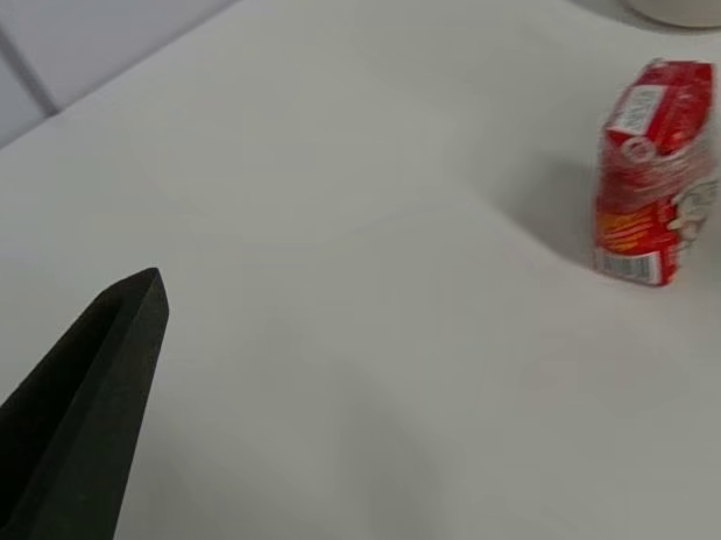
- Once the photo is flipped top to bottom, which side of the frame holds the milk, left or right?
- right
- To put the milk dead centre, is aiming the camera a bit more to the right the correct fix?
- yes
